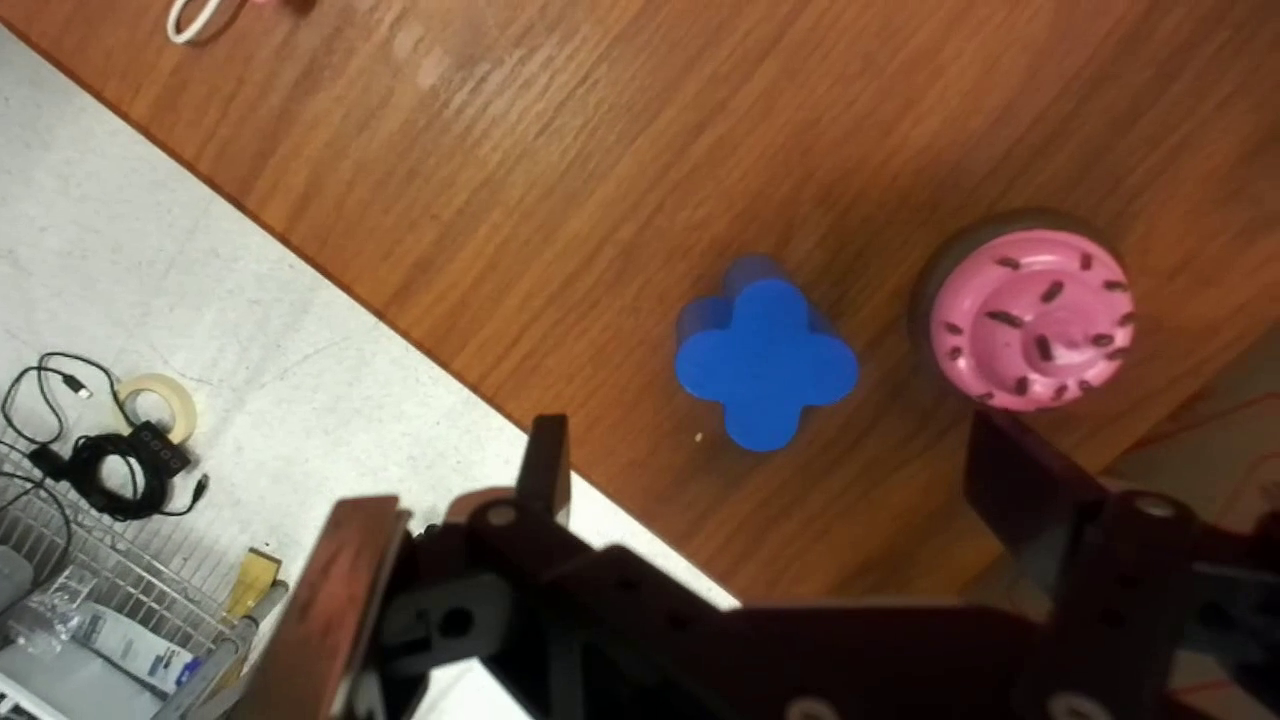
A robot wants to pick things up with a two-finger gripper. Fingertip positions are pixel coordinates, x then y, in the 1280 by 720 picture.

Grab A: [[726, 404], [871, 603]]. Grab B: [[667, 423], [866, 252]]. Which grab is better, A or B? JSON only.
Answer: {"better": "B", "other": "finger_hits_object"}

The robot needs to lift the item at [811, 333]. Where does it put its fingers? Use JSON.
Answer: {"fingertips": [[678, 402], [839, 262]]}

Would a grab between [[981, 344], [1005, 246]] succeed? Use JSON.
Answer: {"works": false, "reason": "too_narrow"}

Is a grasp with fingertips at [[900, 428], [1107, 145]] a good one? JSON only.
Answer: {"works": true}

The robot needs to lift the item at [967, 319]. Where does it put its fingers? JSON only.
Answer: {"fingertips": [[913, 406], [1083, 169]]}

